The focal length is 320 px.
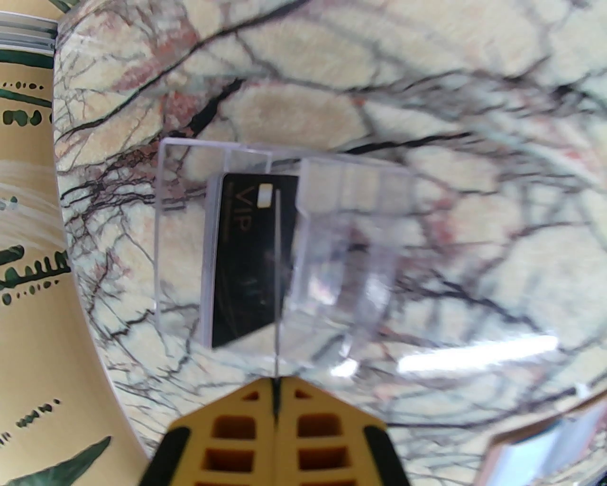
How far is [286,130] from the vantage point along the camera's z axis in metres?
0.18

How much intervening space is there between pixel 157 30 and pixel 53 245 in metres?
0.29

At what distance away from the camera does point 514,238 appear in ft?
0.47

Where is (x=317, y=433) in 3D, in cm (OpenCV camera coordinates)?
(1.1, 5.3, 7.1)

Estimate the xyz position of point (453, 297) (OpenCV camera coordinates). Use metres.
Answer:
(0.106, 0.039, 0.164)

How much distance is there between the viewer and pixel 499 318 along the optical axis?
0.506 ft

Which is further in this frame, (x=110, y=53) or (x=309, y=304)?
(x=110, y=53)

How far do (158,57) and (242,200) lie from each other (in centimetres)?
15.5

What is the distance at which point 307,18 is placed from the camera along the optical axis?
0.16 m

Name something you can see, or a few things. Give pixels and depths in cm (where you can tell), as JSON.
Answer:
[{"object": "thin strip", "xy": [277, 285]}, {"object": "clear box", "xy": [350, 247]}, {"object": "black card", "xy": [246, 266], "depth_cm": 14.6}]

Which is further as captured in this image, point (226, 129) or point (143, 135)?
point (143, 135)

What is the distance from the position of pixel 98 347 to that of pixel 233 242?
0.27m

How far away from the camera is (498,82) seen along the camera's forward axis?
130 mm

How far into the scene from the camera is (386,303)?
179 millimetres

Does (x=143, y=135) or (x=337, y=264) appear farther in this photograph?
(x=143, y=135)

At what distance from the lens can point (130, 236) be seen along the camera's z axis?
23.8cm

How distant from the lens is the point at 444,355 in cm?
17.1

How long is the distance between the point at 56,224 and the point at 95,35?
23.8 cm
